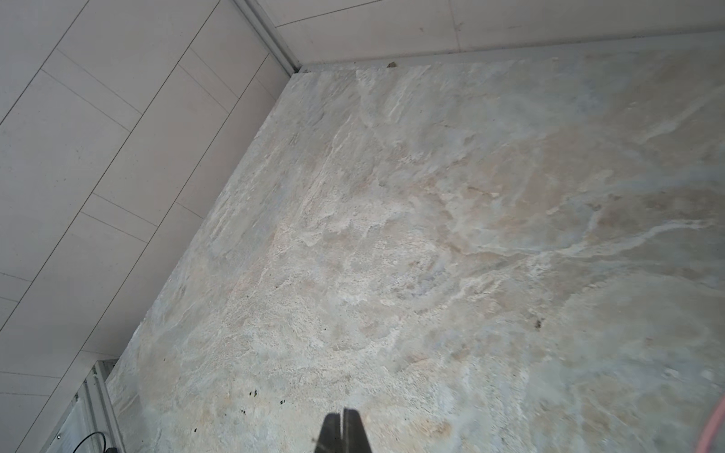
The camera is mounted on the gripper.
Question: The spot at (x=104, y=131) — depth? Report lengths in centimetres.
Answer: 51.8 centimetres.

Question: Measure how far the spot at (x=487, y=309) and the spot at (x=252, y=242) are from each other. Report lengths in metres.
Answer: 0.370 metres.

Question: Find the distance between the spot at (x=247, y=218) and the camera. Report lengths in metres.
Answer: 0.534 metres.

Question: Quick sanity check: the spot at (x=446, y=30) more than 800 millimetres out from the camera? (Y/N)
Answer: N.

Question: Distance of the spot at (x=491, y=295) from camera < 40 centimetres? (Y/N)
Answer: Y.

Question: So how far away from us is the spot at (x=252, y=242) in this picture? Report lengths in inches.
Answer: 19.5 inches.

